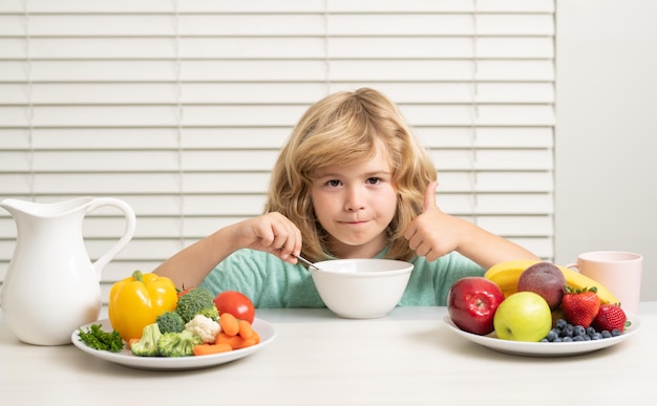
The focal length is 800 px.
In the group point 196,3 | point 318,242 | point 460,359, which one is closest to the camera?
point 460,359

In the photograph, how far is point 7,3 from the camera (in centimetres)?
279

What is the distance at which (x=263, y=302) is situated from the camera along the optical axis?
189 cm

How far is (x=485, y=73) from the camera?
111 inches

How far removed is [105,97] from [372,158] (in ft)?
4.63

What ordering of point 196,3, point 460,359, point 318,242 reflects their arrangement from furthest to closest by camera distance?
point 196,3 → point 318,242 → point 460,359

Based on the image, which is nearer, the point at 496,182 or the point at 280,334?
the point at 280,334

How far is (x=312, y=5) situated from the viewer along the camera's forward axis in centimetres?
279

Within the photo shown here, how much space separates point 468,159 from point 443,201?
6.8 inches

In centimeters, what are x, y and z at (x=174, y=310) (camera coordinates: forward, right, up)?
(123, -23, -16)

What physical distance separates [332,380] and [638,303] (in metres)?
0.76

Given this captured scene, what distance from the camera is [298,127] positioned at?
188 cm

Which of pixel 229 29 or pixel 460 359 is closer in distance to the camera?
pixel 460 359

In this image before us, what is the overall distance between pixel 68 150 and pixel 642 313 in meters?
2.05

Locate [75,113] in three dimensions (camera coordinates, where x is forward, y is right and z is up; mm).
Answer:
(2832, -894, 315)

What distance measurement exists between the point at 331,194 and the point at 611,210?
58.4 inches

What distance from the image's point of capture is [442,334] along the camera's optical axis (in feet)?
4.31

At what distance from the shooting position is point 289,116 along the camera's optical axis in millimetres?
2818

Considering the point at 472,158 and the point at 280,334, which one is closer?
the point at 280,334

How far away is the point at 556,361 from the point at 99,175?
2066mm

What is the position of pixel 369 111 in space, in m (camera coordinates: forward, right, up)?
(1.86, 0.10, 0.21)

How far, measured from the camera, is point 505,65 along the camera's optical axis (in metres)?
2.83

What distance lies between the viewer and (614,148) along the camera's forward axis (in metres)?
2.83
